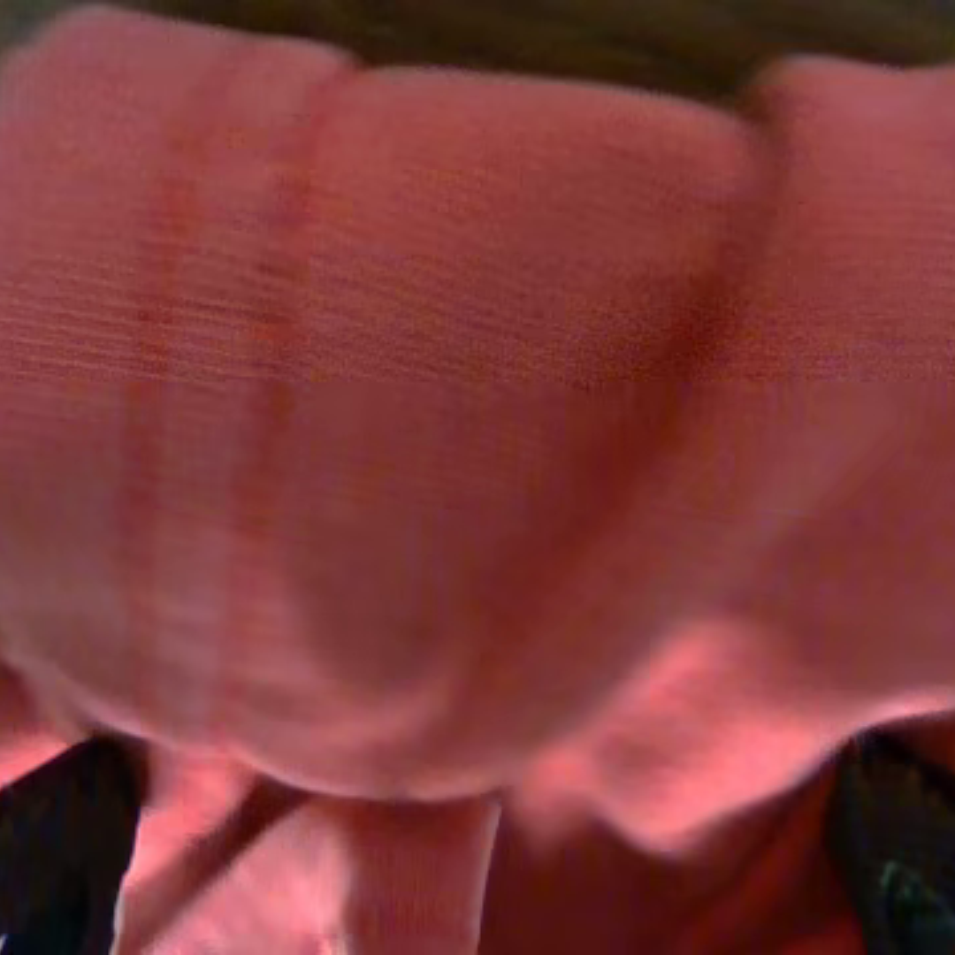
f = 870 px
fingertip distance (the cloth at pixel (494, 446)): 5.0 cm.
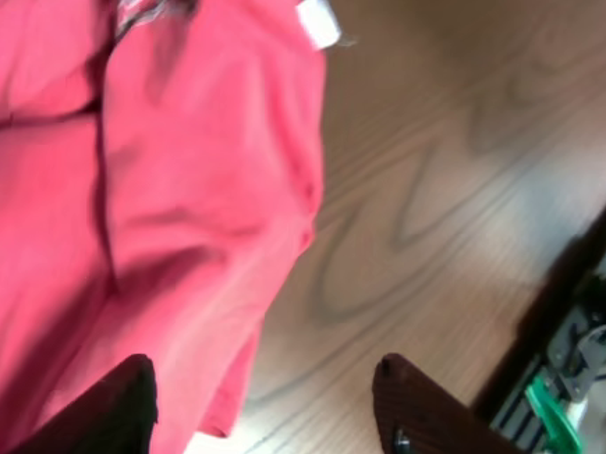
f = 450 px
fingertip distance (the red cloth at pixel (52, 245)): 20.1 cm.
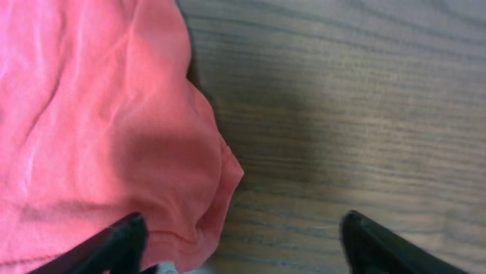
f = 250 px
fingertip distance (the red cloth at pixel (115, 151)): 7.5 cm.
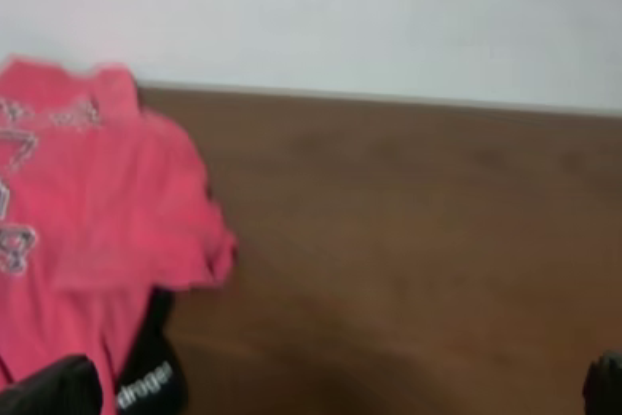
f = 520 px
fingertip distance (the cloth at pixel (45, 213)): 39.4 cm.
